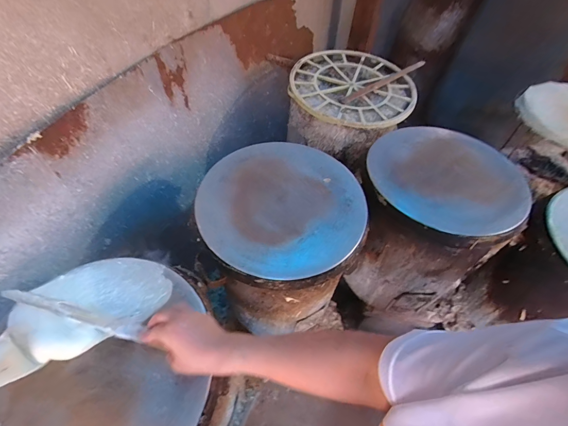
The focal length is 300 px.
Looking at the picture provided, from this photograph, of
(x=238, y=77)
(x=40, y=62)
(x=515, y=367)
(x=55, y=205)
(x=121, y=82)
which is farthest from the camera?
(x=238, y=77)

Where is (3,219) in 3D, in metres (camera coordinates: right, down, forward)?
(-0.537, 0.013, 0.570)

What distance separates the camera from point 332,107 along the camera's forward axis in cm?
96.9

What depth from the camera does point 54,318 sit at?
48.4cm

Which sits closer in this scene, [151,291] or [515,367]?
[515,367]

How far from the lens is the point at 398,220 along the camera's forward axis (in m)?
0.71

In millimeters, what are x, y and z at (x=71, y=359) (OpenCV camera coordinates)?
(-327, 225, 461)

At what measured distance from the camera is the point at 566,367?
171 millimetres

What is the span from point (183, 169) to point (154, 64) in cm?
34.6

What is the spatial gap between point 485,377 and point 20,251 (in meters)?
0.79

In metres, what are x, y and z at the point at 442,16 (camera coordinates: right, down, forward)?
(1.016, -1.265, 1.975)

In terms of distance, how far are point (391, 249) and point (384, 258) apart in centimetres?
5.6

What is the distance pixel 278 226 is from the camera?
63.7 cm

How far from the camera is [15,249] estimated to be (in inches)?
23.89

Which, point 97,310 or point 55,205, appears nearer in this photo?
point 97,310

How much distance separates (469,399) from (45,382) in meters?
0.57

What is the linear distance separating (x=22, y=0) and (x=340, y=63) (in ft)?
3.06

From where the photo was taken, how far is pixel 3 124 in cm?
59.4

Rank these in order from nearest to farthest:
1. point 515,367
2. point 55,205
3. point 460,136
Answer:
point 515,367
point 55,205
point 460,136

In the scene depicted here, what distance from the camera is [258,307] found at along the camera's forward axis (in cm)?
77.3

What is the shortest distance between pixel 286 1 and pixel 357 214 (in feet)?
2.83

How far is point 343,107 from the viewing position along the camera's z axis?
96.9 cm
